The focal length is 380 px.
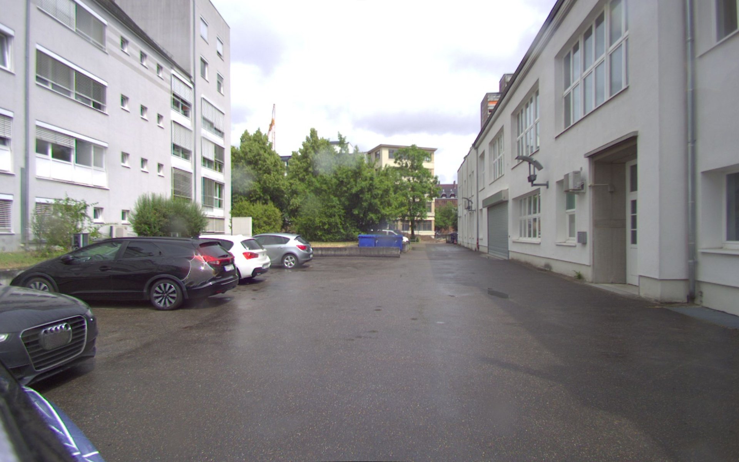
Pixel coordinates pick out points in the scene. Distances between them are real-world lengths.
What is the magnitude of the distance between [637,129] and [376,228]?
82.3 feet

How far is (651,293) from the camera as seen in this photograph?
8.04 metres

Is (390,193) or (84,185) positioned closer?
(84,185)

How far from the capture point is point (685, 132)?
7477 mm

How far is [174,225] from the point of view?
17483 millimetres

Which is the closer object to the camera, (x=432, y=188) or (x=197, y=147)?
(x=197, y=147)

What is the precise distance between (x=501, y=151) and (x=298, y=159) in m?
29.5

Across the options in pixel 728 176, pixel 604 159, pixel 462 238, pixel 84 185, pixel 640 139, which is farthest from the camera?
pixel 462 238

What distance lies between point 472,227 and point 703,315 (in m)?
29.7

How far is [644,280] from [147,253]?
36.1 ft

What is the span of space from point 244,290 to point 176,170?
19165 millimetres

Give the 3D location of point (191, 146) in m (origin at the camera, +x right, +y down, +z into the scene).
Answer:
(-12.76, -5.95, 28.44)

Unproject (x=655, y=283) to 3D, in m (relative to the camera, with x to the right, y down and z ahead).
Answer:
(5.99, 1.08, 7.88)

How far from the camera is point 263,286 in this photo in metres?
11.3

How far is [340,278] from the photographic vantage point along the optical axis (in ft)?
44.0

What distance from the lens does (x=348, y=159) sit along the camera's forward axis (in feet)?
99.6

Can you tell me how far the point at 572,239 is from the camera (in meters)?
13.1

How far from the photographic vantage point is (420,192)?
2307 inches

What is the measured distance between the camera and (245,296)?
430 inches

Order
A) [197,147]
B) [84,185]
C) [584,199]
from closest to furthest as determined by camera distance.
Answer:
[584,199] → [84,185] → [197,147]

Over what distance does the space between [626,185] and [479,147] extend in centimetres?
2084

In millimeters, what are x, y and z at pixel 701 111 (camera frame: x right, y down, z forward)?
(6425, -2180, 7319)

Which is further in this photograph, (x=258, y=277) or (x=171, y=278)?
(x=258, y=277)
